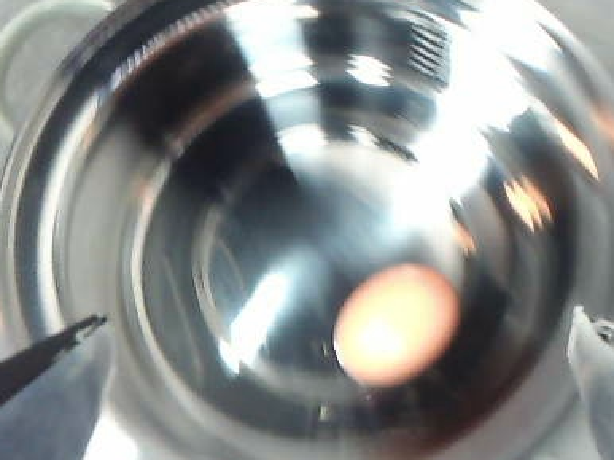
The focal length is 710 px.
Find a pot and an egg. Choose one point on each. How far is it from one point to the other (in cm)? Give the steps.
Pot: at (40, 182), depth: about 27.0 cm
Egg: at (392, 322), depth: about 33.8 cm
Offset across the image: about 15.0 cm
Depth offset = 33.8 - 27.0 = 6.8 cm
Total distance = sqrt(offset across the image^2 + depth offset^2) = sqrt(15.0^2 + 6.8^2) = 16.5 cm
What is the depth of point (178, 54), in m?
0.28
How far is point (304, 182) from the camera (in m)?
0.36
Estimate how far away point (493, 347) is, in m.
0.31
